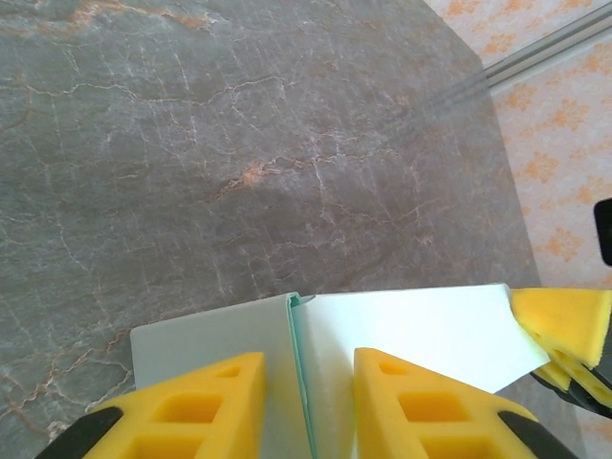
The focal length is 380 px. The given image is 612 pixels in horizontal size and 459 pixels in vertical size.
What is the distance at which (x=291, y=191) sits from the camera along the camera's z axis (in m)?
0.248

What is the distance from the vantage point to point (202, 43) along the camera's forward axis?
0.227 metres

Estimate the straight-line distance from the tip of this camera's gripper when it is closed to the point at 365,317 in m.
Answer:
0.029

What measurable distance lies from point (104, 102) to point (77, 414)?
0.134 metres

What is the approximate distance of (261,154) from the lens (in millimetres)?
238

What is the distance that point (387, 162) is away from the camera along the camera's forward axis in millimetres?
349

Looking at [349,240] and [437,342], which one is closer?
[437,342]

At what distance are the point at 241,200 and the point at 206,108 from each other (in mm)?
57

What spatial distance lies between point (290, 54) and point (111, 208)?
18.9 cm

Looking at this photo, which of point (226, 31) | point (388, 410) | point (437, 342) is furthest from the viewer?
point (226, 31)

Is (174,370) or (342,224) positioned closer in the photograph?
(174,370)

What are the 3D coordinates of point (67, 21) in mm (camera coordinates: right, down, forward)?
(-109, -97, 173)

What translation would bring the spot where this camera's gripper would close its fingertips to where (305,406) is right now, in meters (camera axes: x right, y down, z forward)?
(0.000, 0.010, 0.001)

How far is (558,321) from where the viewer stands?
0.569 feet

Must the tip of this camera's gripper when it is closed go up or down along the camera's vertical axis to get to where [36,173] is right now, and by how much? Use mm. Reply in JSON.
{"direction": "up", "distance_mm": 57}

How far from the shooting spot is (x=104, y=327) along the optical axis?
6.00 inches

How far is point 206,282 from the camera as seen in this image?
0.189m

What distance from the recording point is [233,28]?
25.0 centimetres

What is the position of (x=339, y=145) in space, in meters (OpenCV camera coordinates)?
(0.031, -0.068, 0.301)

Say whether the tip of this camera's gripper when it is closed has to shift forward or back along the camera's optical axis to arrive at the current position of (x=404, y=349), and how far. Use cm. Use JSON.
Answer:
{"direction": "forward", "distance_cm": 2.9}

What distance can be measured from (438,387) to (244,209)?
164mm

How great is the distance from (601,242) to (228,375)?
0.257 m

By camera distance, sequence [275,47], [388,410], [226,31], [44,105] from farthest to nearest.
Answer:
[275,47], [226,31], [44,105], [388,410]

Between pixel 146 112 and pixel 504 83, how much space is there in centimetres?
73.4

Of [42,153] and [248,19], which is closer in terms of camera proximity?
[42,153]

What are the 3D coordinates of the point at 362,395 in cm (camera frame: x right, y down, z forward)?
(1.3, 3.4, 7.8)

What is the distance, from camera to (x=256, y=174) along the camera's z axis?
0.231 meters
